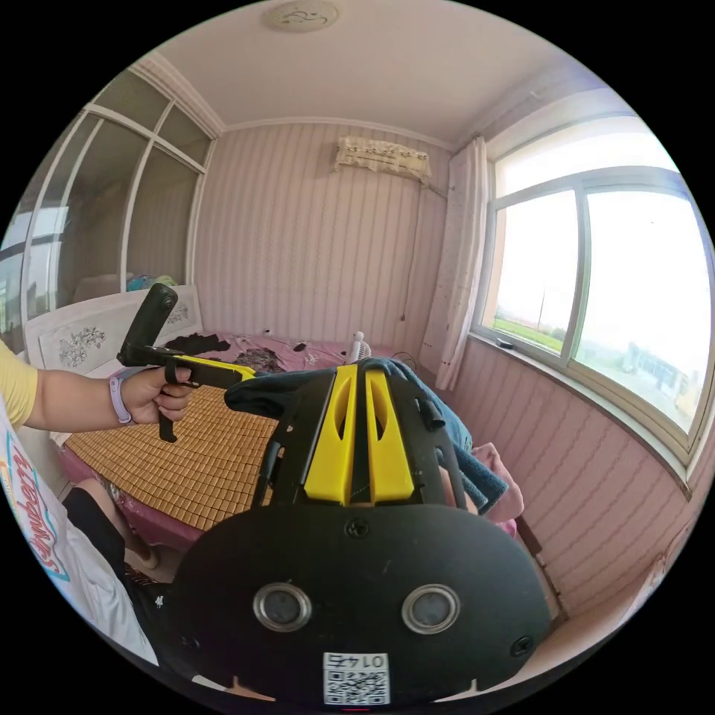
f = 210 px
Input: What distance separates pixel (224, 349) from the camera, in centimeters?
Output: That's 163.0 centimeters.
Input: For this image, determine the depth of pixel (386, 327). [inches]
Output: Roughly 89.2 inches.
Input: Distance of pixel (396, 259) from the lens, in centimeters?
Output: Depth: 201.7 centimeters.
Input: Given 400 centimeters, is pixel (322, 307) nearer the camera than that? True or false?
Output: true
